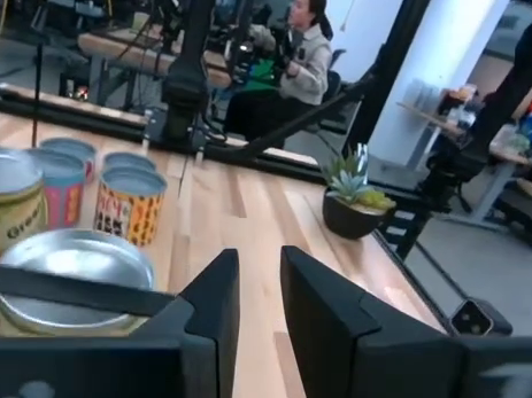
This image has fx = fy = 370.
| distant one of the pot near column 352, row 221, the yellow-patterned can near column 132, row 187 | the pot |
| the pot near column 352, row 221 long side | 8.6 cm |
